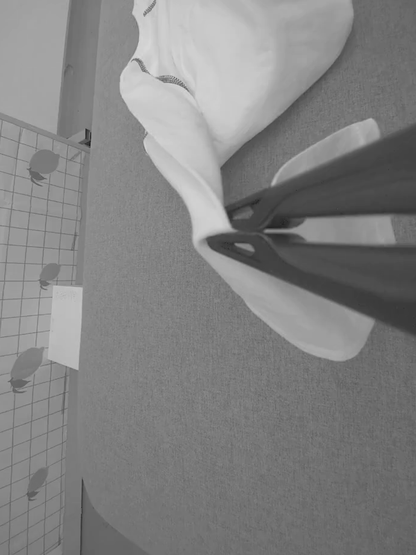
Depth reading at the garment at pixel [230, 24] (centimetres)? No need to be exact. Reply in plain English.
24 cm or so.
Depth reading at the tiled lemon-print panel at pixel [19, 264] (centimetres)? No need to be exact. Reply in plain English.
Roughly 79 cm from the viewpoint.
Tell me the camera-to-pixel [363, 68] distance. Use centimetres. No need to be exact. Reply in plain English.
24 cm from the camera.
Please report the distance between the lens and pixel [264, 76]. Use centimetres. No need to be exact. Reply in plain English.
23 cm from the camera.
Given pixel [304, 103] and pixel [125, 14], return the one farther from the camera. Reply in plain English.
It would be pixel [125, 14].
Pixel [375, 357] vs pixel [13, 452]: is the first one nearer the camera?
yes
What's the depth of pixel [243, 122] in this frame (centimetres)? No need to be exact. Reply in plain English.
Around 25 cm.
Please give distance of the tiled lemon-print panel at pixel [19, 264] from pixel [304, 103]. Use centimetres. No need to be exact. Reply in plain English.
Approximately 83 cm.
